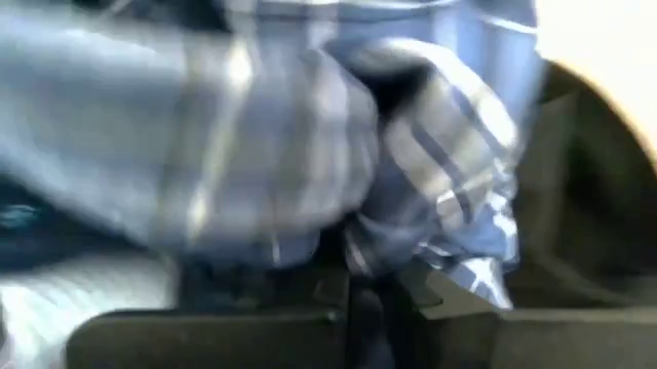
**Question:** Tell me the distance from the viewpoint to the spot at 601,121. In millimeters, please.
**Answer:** 167 millimeters.

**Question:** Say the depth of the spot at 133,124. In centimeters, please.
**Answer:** 7.9 centimeters.

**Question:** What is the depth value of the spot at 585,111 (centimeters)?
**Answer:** 16.8 centimeters.

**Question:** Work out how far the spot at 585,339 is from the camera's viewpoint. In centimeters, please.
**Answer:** 3.4 centimeters.

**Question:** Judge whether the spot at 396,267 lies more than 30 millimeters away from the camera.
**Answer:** Yep.

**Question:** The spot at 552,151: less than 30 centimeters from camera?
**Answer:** Yep.

